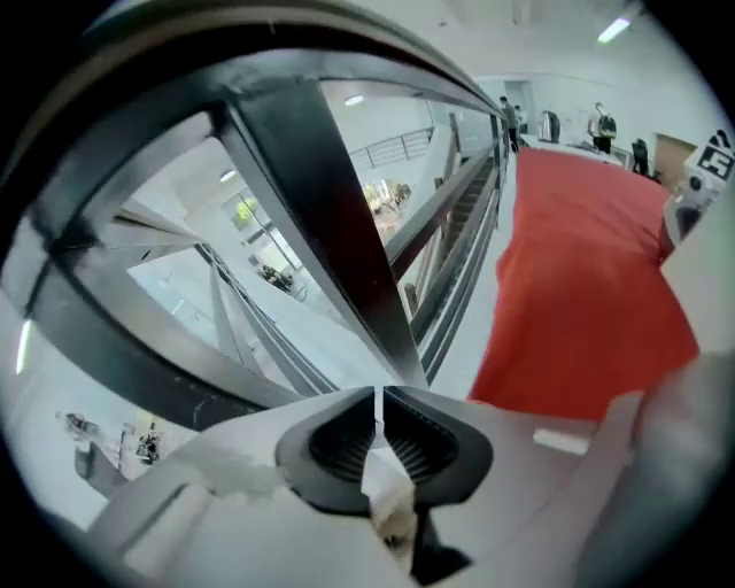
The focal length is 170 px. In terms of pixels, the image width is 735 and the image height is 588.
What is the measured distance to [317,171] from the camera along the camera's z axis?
0.277ft

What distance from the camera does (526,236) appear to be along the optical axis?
20.8cm

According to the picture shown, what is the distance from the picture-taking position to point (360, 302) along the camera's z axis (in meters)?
0.15

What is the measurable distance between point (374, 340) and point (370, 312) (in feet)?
0.13

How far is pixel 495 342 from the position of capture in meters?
0.15

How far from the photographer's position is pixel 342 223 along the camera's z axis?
0.360ft

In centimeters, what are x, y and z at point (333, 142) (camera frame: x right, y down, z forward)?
(-2.4, -9.5, 8.2)

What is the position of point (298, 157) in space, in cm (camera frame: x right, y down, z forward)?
(-4.1, -7.7, 7.3)

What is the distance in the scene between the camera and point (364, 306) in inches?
5.97

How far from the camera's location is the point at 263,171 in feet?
0.22

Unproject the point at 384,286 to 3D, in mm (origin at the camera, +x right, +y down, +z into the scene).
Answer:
(10, -13, 161)

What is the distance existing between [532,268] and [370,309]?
203 mm

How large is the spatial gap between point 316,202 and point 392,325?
0.473 ft

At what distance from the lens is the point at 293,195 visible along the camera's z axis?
81 mm

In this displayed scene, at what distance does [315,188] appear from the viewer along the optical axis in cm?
8.8
